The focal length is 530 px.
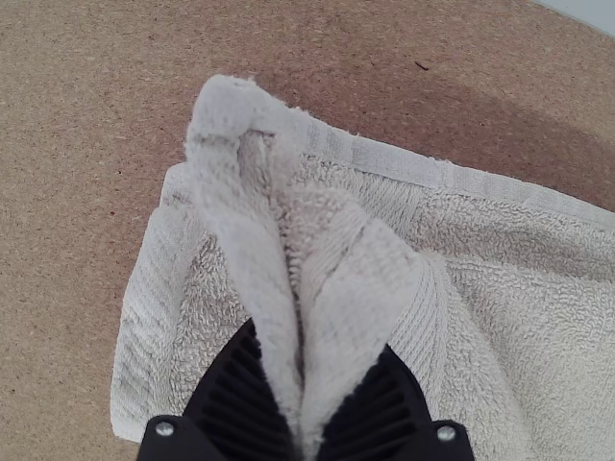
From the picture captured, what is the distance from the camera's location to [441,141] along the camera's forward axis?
196 millimetres

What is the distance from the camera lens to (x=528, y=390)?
0.183 metres

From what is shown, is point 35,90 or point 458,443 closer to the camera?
point 458,443

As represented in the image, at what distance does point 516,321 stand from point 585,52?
133 mm

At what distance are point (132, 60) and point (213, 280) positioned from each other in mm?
92

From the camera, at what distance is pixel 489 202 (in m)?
0.188

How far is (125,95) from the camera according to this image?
18.2cm

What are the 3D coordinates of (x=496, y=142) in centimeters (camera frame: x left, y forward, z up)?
(-7.3, 19.9, 4.0)

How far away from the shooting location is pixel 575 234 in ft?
0.624

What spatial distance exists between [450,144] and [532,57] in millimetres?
62

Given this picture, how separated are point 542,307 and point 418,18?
126 millimetres

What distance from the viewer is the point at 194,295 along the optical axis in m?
0.171

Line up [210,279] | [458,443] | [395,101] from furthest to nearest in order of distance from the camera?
[395,101] → [210,279] → [458,443]

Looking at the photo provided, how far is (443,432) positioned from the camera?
0.305 feet

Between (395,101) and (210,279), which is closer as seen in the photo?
(210,279)

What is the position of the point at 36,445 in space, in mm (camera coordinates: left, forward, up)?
(117, 177, -86)

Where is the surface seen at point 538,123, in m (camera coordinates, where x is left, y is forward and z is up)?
(-0.095, 0.201, 0.050)

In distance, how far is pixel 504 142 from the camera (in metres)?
0.199

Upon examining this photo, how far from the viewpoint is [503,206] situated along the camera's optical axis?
0.619 ft

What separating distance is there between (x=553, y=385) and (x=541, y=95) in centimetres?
12.2

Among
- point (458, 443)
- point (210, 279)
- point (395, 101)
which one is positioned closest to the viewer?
point (458, 443)

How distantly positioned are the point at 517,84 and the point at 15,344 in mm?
233

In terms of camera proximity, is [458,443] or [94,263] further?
[94,263]
